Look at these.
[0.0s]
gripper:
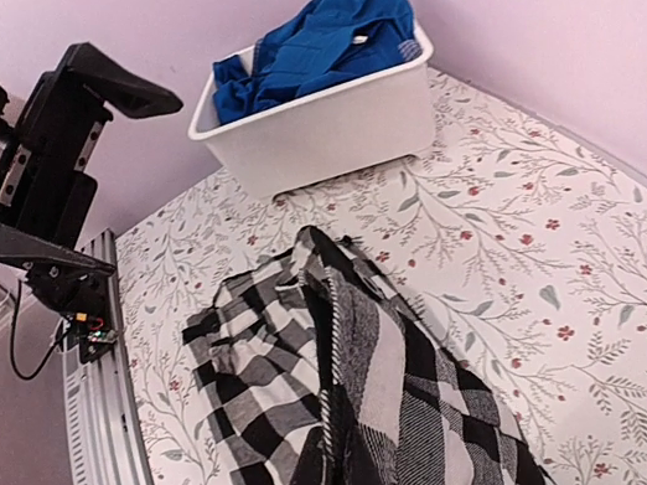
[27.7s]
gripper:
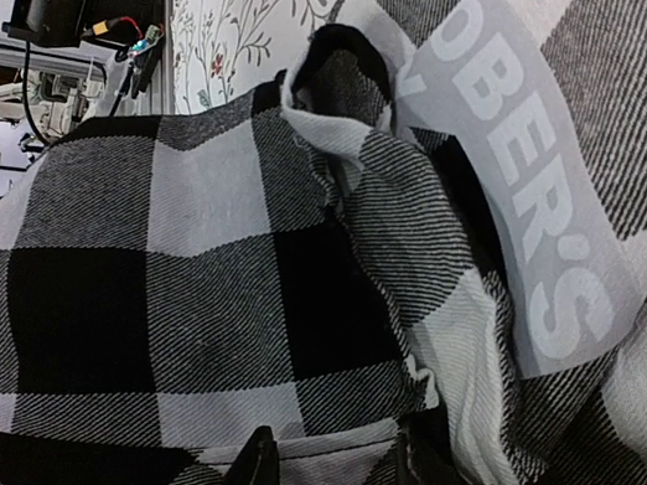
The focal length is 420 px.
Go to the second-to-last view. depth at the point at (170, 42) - 65.2 centimetres
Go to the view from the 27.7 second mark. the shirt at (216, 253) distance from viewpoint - 11.8 centimetres
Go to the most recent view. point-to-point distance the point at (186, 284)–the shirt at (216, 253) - 1.2 centimetres
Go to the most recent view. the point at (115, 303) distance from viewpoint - 10.7 centimetres
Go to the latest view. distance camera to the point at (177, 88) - 28.4 centimetres
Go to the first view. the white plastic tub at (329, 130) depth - 54.0 centimetres
